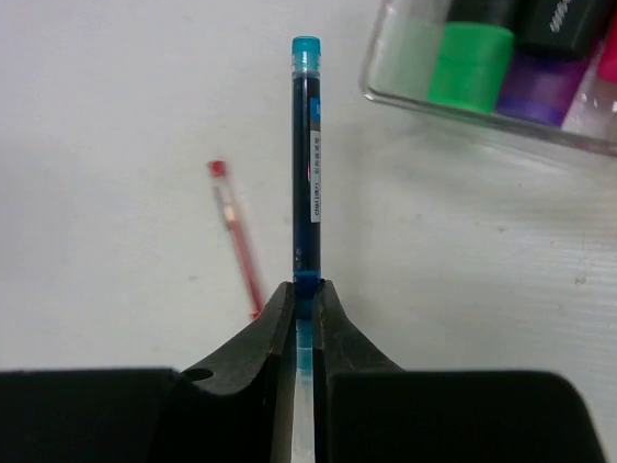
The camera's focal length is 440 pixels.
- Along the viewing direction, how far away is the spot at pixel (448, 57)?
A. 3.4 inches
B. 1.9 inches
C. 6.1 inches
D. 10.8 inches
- C. 6.1 inches
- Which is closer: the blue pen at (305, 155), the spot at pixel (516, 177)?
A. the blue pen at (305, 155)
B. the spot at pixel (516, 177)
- A. the blue pen at (305, 155)
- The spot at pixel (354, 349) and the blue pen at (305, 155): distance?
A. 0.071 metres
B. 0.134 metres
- A. 0.071 metres
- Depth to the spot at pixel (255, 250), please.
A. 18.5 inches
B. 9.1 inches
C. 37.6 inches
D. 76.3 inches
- B. 9.1 inches
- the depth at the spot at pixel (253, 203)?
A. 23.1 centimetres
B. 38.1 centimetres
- A. 23.1 centimetres
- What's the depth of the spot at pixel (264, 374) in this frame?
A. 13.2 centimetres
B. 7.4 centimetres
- B. 7.4 centimetres
